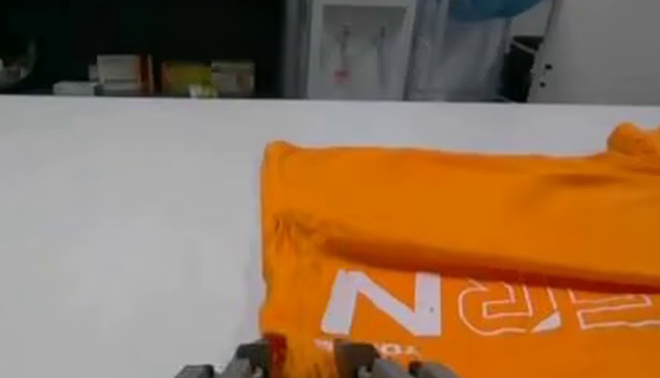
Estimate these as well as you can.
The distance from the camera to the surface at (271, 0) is 178 centimetres.
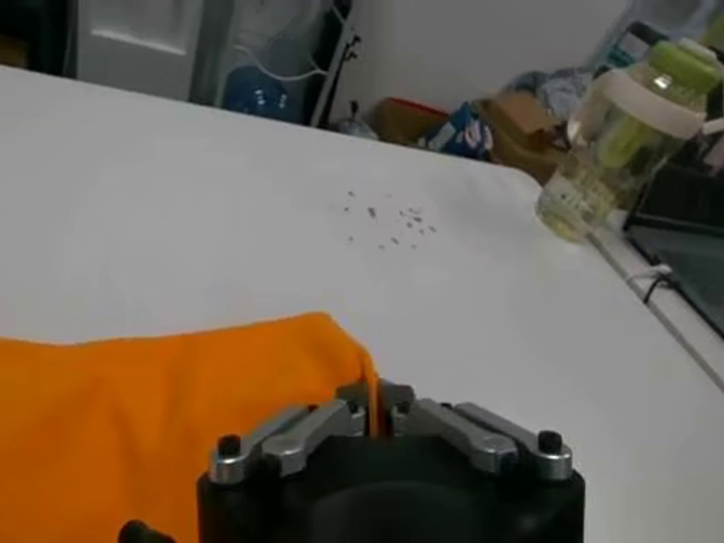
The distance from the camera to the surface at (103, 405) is 24 centimetres.
